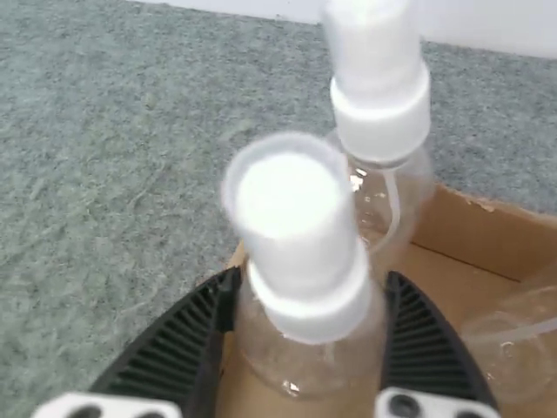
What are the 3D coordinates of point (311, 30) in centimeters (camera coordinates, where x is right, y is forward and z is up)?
(2.4, 38.1, 17.3)

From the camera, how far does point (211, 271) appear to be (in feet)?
0.809

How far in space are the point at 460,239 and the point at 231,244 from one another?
0.142m

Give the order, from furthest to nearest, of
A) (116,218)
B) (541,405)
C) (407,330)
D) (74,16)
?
(74,16), (116,218), (541,405), (407,330)

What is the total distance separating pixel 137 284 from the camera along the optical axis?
24.0 centimetres

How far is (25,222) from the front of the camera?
26.2 centimetres

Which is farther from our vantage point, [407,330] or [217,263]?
[217,263]

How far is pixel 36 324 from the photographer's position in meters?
0.224

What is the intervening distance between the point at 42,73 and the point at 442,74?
355mm

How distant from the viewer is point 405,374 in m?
0.088

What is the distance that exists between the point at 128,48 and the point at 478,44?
321mm

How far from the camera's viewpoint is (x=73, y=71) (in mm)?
350

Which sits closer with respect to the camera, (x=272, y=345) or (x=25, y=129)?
(x=272, y=345)

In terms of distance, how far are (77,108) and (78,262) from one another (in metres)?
0.147

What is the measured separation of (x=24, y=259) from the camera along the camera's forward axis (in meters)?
0.247

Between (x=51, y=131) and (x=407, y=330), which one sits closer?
(x=407, y=330)

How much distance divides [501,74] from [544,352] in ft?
0.826

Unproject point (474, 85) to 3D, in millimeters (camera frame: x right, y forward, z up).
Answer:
(165, 344, 108)

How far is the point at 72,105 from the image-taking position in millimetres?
327

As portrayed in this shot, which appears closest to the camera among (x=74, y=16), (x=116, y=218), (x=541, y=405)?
(x=541, y=405)

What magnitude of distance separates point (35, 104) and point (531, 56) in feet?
1.407

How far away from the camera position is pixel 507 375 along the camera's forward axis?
0.658 ft

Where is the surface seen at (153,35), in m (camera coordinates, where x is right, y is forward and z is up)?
(-0.129, 0.384, 0.170)
